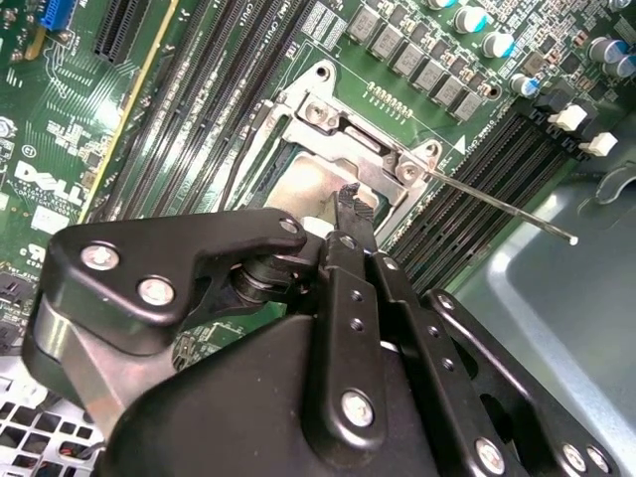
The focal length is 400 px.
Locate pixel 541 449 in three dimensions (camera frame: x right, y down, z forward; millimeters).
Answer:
(49, 46, 84)

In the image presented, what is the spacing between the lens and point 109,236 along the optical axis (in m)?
0.076

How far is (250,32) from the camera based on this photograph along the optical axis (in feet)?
0.456

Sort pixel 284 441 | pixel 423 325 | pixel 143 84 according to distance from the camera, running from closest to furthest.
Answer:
pixel 284 441
pixel 423 325
pixel 143 84

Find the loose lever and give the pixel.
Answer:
[507, 208]

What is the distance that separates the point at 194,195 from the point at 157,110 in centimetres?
3.7

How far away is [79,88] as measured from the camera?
0.475 feet

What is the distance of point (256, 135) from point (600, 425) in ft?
0.518

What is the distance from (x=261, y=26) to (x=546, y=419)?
0.478ft

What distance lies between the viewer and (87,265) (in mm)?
67

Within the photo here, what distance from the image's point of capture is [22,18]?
115 mm

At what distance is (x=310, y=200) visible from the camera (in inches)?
6.56

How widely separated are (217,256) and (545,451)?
0.083m

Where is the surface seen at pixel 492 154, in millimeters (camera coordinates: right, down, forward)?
(76, -35, 169)

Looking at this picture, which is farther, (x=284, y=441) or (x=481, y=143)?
(x=481, y=143)

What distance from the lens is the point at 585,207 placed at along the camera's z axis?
0.171 m

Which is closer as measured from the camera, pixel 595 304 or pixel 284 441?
pixel 284 441

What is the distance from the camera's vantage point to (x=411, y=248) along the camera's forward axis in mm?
190
